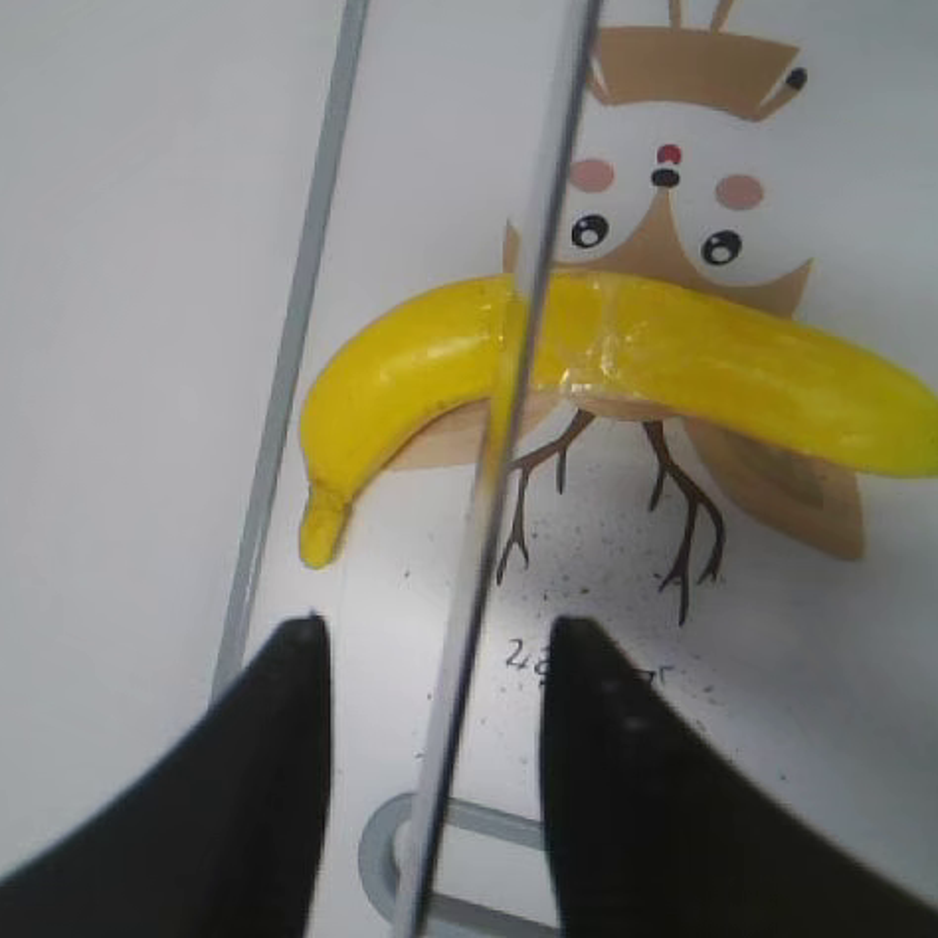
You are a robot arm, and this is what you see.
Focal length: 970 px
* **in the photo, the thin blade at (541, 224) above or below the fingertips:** above
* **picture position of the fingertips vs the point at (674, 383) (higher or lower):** lower
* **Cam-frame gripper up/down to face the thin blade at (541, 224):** up
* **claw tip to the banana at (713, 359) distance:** 165 mm
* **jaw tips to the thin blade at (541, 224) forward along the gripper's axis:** 204 mm
